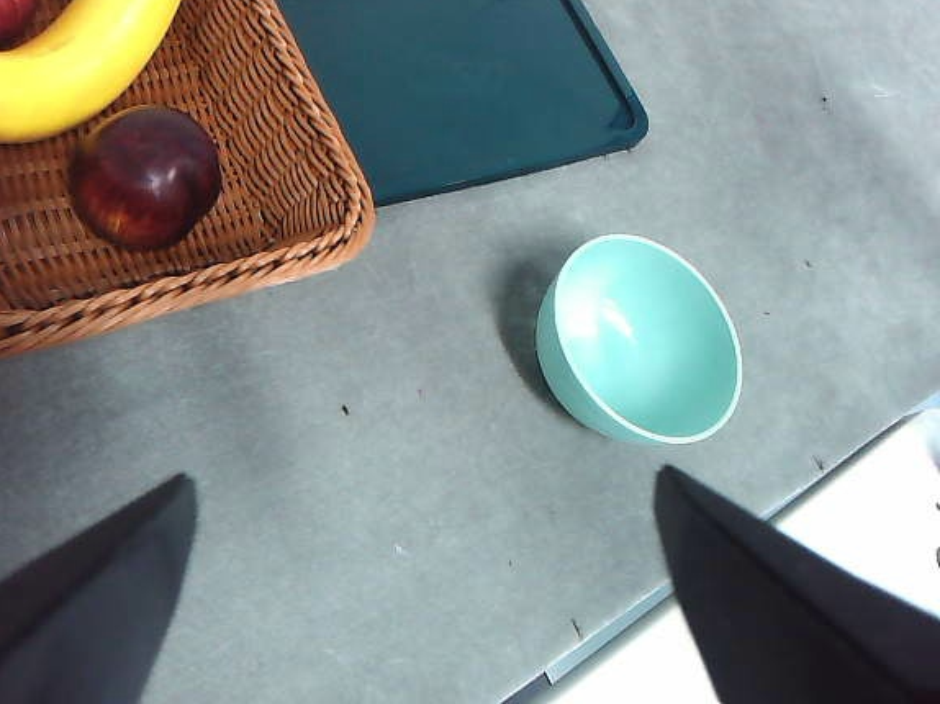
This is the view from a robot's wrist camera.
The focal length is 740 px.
### In the gripper's camera frame: up or down to point at the wicker basket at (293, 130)?
up

### How far is it from the fingertips to the banana? Give it in centimetres.
30.8

### For a student exercise: find the displacement, in the gripper frame, from the fingertips to the plum. Give it in centimetres.
11.9 to the left, then 1.5 up, then 20.7 forward

### Do we move right or left to line up with the teal bowl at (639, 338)?
right

### How far does the hand have to reach forward to get level with the teal bowl? Give it in centimetres.
31.8

### How far away from the viewer does the wicker basket sit? Give it in centimetres.
37.2

### Is the wicker basket leftward or rightward of the gripper?
left

